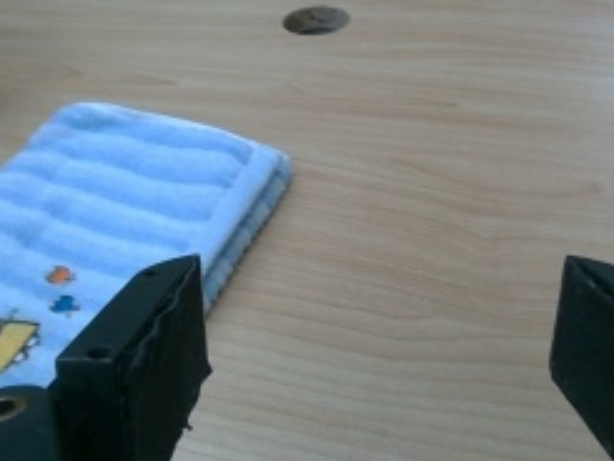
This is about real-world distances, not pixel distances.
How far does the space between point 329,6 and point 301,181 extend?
21.0cm

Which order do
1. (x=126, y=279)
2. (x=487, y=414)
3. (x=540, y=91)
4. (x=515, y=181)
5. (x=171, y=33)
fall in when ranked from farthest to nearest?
1. (x=171, y=33)
2. (x=540, y=91)
3. (x=515, y=181)
4. (x=126, y=279)
5. (x=487, y=414)

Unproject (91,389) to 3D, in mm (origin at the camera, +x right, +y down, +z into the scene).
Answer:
(-26, 19, 65)

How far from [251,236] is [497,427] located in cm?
12.4

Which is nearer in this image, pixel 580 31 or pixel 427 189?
pixel 427 189

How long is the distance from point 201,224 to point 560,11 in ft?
1.02

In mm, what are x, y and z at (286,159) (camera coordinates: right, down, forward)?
(-9, -34, 261)

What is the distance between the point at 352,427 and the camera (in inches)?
6.89

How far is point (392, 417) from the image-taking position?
176mm

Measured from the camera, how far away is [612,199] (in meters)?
0.24

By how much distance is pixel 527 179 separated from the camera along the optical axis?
0.839 feet

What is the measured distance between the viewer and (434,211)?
0.24m

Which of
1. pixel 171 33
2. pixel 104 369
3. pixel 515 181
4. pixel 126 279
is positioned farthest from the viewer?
pixel 171 33

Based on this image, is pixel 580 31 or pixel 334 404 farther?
pixel 580 31

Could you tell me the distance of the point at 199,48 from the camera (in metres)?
0.39

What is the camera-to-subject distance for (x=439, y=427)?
0.17m

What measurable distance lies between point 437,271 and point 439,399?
58 millimetres

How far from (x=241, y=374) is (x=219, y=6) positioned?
1.100 feet

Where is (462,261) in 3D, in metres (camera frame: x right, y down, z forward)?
(0.065, 0.013, 0.222)

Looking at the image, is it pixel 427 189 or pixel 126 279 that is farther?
pixel 427 189

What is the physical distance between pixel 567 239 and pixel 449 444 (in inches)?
4.29

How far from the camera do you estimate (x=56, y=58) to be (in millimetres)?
395

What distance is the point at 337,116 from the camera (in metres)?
0.31
